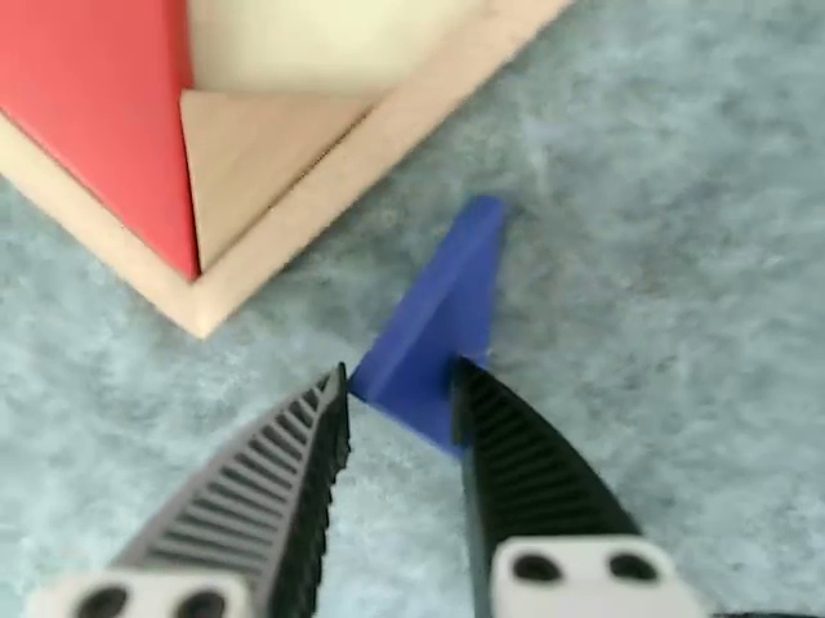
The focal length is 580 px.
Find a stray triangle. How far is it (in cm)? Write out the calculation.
Pixel: (432, 323)
Opposite edges: (403, 423), (464, 207)
Size in pixels = √((464 − 403)² + (423 − 207)²) = 224 px
Physical size ≈ 4.7 cm
Distance from the camera = focal length × physical size ÷ size in pixels = 580 × 4.7 ÷ 224 = 12.2 cm
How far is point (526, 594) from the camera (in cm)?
6.8
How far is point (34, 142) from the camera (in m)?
0.107
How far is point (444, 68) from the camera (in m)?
0.104
